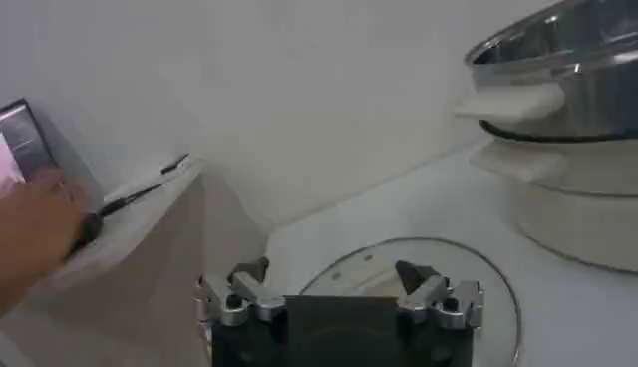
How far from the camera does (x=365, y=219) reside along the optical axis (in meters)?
0.601

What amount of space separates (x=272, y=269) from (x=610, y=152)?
1.625 ft

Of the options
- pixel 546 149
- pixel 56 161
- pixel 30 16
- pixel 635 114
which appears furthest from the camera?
pixel 56 161

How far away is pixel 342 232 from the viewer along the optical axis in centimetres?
59.8

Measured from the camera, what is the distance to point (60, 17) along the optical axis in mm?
552

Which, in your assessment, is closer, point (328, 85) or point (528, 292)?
point (528, 292)

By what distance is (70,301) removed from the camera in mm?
735

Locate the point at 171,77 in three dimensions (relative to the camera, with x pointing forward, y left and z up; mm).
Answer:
(596, 264, 194)

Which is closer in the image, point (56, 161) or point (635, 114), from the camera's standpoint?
point (635, 114)

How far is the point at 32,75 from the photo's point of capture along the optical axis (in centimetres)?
58.0

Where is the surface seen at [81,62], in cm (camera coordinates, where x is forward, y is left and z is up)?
(57.8, 41.7, 21.5)

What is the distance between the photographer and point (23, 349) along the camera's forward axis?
2.520 ft

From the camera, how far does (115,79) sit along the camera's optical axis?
23.28 inches

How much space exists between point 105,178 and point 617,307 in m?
0.787

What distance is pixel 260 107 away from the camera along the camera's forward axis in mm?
628

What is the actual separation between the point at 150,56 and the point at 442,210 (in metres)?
0.568

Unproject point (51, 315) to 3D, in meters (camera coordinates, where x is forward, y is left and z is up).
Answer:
(0.744, 0.604, -0.299)

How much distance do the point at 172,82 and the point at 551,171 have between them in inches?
23.28

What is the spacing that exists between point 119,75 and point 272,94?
0.276 m

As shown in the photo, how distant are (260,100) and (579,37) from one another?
48.8cm

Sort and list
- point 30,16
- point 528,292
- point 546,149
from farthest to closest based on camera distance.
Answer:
1. point 30,16
2. point 528,292
3. point 546,149

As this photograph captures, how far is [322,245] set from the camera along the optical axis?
59.2cm

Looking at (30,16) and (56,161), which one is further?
(56,161)
